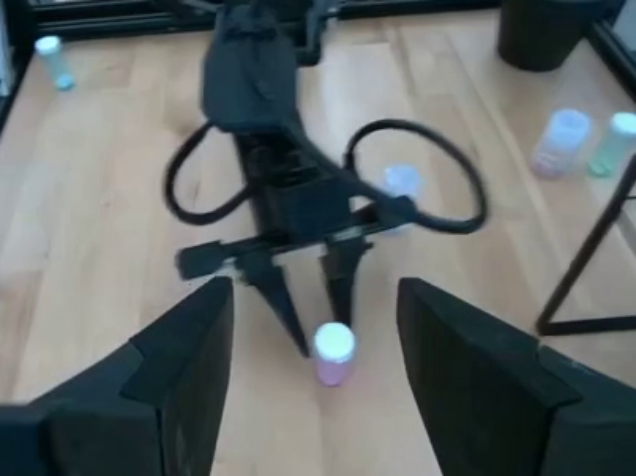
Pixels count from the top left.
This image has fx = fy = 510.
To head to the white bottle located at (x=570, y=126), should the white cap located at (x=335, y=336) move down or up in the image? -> up
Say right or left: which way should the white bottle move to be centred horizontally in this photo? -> left
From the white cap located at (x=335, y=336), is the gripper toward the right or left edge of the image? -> left
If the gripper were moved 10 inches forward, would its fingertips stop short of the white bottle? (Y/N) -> Y
